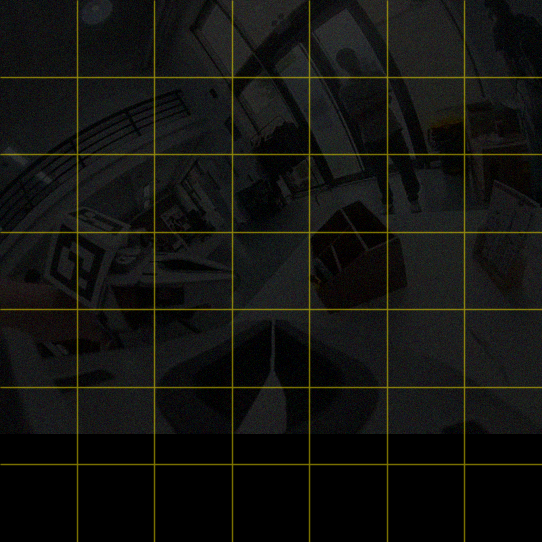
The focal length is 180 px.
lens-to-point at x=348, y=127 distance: 2.5 m
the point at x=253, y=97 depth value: 3.2 m
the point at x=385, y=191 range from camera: 1.7 m
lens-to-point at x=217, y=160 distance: 4.2 m
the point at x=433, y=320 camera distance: 0.2 m
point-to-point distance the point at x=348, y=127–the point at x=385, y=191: 1.3 m
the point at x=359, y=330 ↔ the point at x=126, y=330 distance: 0.3 m
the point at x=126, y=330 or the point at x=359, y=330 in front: The point at x=126, y=330
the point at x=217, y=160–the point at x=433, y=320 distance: 4.6 m
